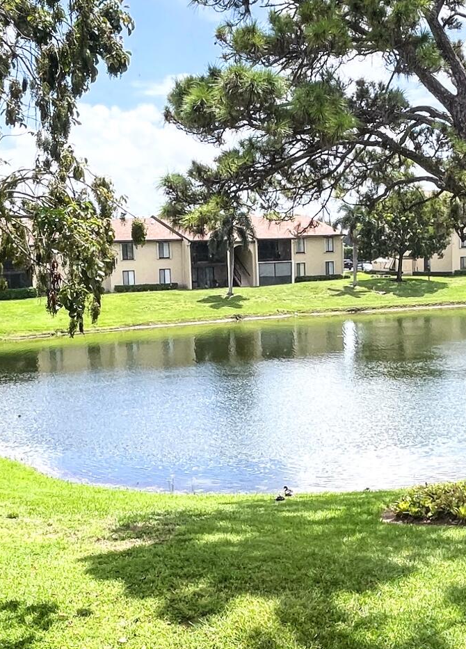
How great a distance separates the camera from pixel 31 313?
2104 inches

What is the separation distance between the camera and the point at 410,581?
7024mm

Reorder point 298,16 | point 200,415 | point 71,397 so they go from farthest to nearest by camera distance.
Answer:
1. point 71,397
2. point 200,415
3. point 298,16

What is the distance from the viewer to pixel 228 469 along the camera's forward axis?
17.0m

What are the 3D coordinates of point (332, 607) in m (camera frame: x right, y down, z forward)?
(0.88, 2.51, 6.58)

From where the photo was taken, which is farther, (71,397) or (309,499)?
(71,397)

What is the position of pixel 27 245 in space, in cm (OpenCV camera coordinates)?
(-158, -60, 607)

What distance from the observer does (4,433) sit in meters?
21.9

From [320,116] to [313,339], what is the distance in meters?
33.7

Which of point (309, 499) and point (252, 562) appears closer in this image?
point (252, 562)

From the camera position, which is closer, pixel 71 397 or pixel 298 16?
pixel 298 16

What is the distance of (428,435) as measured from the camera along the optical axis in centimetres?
1855

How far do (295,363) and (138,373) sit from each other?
22.6 feet

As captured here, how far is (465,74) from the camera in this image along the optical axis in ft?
35.5

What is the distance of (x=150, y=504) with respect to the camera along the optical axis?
12.2 m

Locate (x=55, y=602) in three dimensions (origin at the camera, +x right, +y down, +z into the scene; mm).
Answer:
(-1604, 2553, 7013)

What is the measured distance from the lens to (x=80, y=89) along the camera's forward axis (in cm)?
906

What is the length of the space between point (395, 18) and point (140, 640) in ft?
25.4

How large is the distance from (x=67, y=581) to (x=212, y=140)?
594 cm

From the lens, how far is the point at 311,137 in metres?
10.0

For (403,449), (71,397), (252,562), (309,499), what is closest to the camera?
(252,562)

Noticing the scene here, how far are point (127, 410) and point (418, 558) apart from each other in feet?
57.8

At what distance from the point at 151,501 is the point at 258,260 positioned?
61.1 meters
